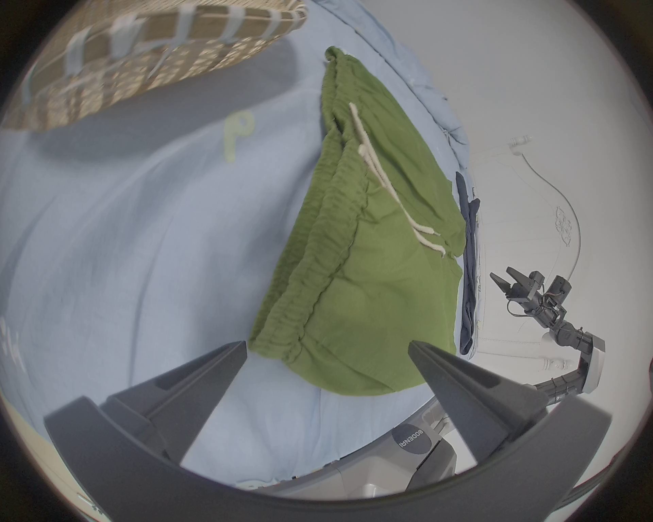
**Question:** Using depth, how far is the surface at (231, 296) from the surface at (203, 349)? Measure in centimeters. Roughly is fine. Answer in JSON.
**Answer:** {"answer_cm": 4}

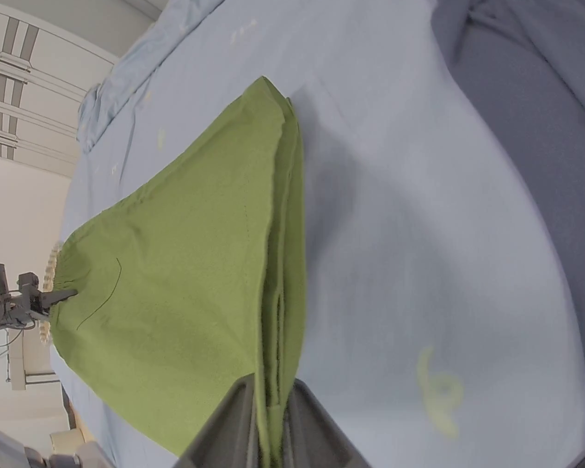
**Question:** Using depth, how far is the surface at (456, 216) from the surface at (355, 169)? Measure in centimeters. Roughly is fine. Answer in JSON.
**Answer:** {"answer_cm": 7}

